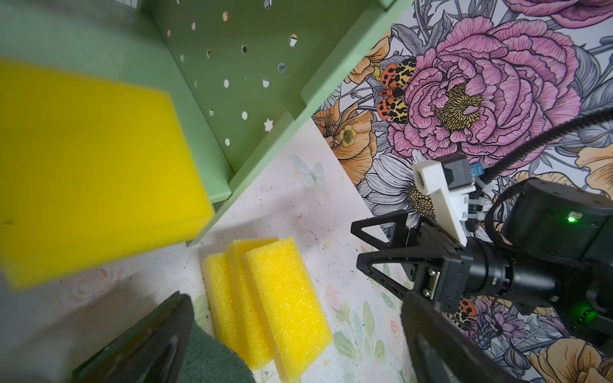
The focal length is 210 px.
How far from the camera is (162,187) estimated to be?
108 mm

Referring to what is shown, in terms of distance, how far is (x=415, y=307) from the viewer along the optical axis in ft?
0.28

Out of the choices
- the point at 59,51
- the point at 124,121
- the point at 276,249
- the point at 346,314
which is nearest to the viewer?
the point at 124,121

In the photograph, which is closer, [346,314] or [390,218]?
[390,218]

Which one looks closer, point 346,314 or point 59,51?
point 59,51

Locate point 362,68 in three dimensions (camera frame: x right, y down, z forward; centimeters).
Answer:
(19.2, -32.5, 64.5)

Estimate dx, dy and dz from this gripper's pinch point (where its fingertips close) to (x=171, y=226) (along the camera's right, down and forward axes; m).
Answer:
(-0.060, -0.032, 0.009)

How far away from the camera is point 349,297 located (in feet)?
1.26

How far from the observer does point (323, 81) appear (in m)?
0.11

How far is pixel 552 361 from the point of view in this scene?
1.627 ft

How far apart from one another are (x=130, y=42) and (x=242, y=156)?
0.13 m

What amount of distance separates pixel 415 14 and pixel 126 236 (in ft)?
2.39

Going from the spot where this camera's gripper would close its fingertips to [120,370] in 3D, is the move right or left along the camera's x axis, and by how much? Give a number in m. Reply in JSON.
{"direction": "left", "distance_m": 0.048}

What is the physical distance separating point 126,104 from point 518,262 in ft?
1.19

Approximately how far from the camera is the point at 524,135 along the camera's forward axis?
0.47 metres

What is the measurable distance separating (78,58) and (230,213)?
0.692 ft

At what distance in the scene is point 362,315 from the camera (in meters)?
0.38

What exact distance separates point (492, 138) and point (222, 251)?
2.051 feet

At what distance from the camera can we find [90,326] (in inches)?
6.80

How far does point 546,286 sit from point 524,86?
444mm

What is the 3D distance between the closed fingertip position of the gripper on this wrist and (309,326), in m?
0.16

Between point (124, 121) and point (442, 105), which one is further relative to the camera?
point (442, 105)

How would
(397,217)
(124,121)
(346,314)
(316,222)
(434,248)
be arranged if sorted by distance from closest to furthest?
1. (124,121)
2. (434,248)
3. (397,217)
4. (346,314)
5. (316,222)

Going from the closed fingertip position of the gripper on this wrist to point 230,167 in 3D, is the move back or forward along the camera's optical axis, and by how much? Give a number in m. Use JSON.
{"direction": "forward", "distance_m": 0.089}

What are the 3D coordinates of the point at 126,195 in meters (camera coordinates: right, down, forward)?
(-0.076, 0.005, 0.096)

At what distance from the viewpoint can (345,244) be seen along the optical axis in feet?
1.50

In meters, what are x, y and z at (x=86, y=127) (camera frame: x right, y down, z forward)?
(-0.097, -0.025, 0.099)
